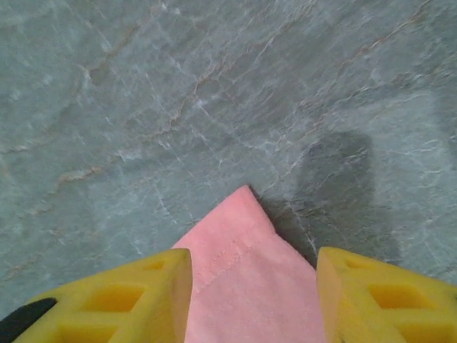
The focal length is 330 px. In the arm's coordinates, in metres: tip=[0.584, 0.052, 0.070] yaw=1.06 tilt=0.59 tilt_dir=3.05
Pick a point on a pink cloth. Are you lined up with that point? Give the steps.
Pink cloth: pixel (253, 293)
Spot straight below the gripper: (281, 232)
Error right in the picture ≈ -0.013 m
Error up in the picture ≈ -0.027 m
Picture right, in the arm's axes = (cos(yaw), sin(yaw)) = (cos(1.06), sin(1.06)) = (0.489, 0.872)
Picture up, in the arm's axes = (-sin(yaw), cos(yaw)) = (-0.872, 0.489)
Move = error right * picture right + error up * picture up = -0.013 * (0.489, 0.872) + (-0.027) * (-0.872, 0.489) = (0.017, -0.025) m
Goal = tip + move = (0.584, 0.052) + (0.017, -0.025) = (0.601, 0.027) m
Length of the move = sqrt(0.017^2 + (-0.025)^2) = 0.030 m
Lined up (within 0.02 m)? 0.030 >= 0.02, so no
